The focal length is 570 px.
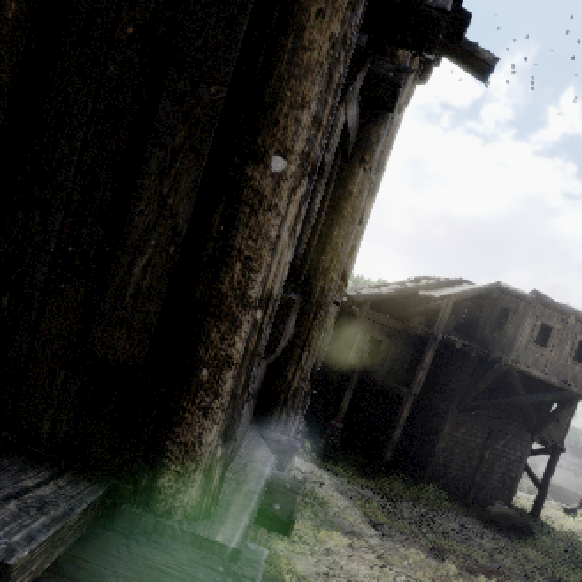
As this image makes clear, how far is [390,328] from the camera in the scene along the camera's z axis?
27477 millimetres

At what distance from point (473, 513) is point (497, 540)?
106 inches

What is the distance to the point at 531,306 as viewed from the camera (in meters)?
22.9

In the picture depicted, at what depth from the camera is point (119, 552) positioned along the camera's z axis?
198cm

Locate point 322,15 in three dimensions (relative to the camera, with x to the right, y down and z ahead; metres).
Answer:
(0.12, -0.96, 2.22)

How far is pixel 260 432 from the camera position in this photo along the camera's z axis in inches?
157

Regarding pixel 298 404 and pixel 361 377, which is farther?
pixel 361 377

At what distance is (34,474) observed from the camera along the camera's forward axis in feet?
6.40

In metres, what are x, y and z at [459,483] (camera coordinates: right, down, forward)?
(7.74, 8.90, 24.55)

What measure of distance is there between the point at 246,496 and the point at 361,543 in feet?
41.7

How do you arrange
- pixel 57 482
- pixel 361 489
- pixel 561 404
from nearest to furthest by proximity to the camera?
pixel 57 482 < pixel 361 489 < pixel 561 404

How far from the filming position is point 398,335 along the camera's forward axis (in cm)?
2625

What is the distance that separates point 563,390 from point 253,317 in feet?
86.5

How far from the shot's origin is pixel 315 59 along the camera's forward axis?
221 centimetres

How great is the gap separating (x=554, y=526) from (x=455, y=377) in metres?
9.42

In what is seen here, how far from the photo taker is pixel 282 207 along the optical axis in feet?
7.13

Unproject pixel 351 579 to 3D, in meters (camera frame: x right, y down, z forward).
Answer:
(1.33, 6.42, 11.64)

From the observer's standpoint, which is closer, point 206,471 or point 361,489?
point 206,471

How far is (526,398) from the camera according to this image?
79.1 ft

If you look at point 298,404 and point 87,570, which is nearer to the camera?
point 87,570

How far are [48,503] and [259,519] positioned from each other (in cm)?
142

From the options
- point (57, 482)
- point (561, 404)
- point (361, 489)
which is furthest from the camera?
point (561, 404)

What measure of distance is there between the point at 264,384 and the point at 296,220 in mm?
2184
